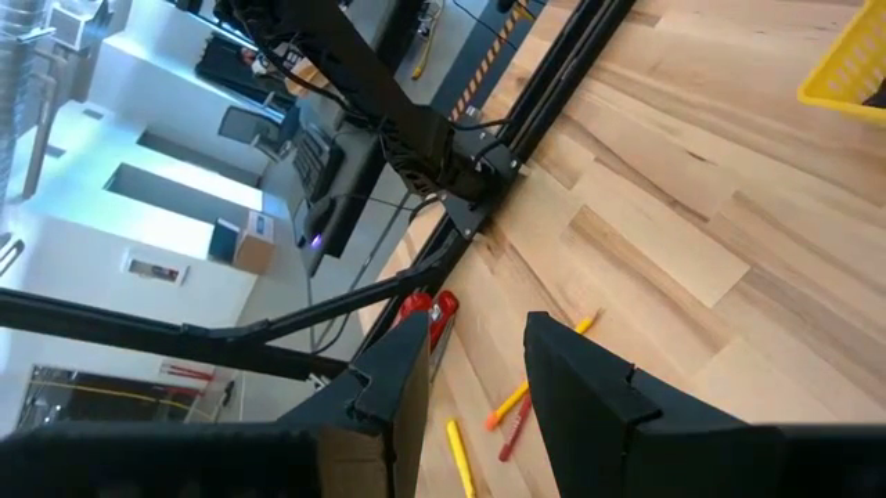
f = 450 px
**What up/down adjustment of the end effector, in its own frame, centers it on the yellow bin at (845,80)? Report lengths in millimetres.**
59 millimetres up

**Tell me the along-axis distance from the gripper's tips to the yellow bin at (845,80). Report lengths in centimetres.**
20.3 centimetres

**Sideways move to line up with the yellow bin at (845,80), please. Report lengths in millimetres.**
243 millimetres right

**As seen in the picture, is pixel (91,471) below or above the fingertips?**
below

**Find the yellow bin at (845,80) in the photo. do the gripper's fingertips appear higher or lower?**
lower

